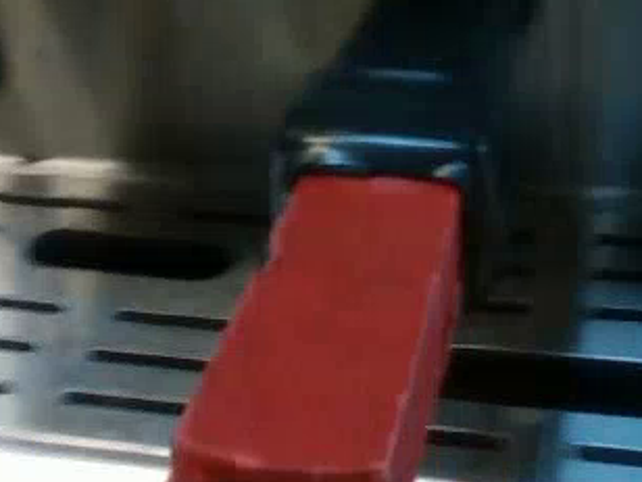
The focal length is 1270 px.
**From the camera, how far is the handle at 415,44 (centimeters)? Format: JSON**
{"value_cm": 18.8}

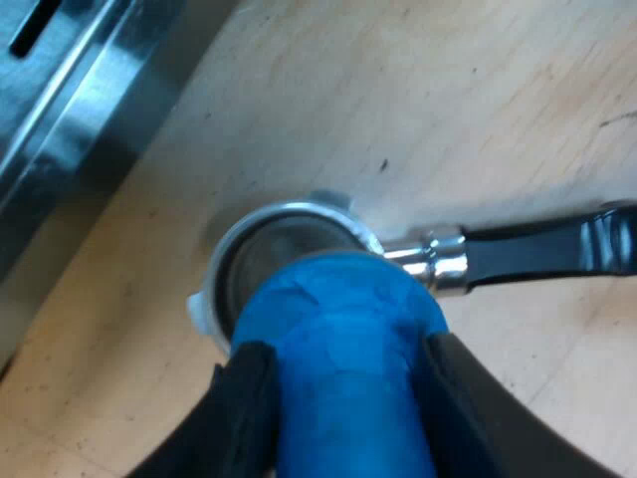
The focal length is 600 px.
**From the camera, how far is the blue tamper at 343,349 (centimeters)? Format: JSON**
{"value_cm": 10.9}

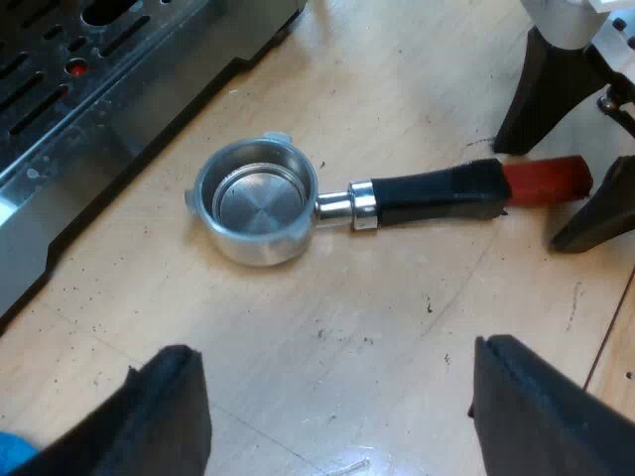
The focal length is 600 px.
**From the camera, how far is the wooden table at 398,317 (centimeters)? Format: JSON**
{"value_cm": 30.4}

